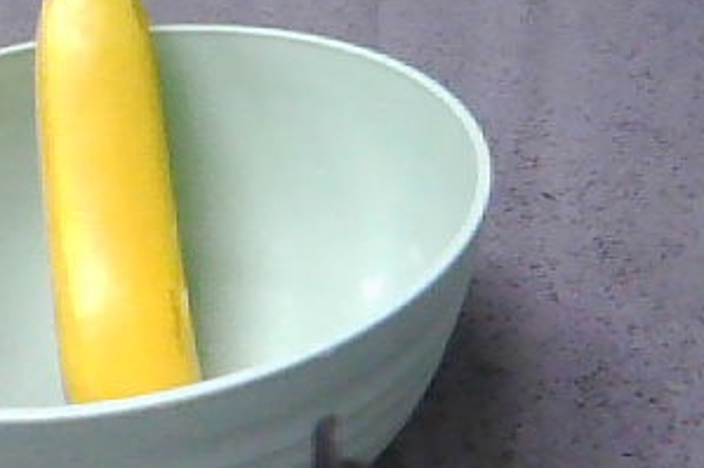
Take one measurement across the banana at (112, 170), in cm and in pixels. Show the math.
Physical size: about 3.7 cm
Opposite edges: (44, 180), (168, 162)
Apparent size = sqrt((168 - 44)^2 + (180 - 162)^2) = 125 px
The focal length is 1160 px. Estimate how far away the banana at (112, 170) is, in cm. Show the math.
Depth = focal length * physical size / apparent size = 1160 * 3.7 / 125 = 34.3 cm
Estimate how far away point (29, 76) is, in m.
0.383
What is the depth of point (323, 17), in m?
0.654
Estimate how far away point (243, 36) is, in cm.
38.1
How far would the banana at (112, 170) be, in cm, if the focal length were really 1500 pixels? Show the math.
Depth = focal length * physical size / apparent size = 1500 * 3.7 / 125 = 44.4 cm
